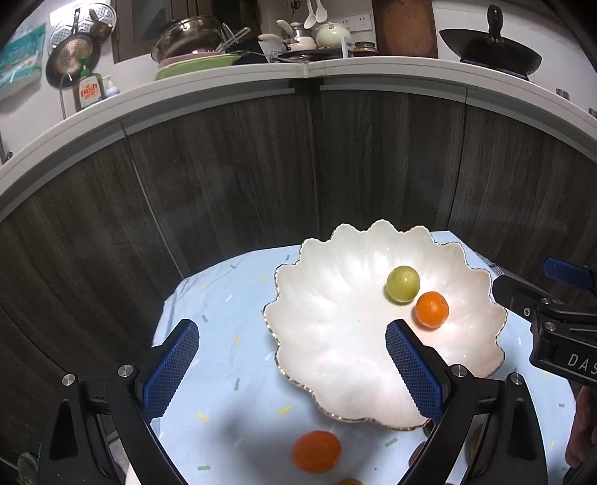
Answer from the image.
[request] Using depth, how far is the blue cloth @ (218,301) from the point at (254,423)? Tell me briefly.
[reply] approx 0.190 meters
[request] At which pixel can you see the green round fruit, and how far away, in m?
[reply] (403,284), 0.281 meters
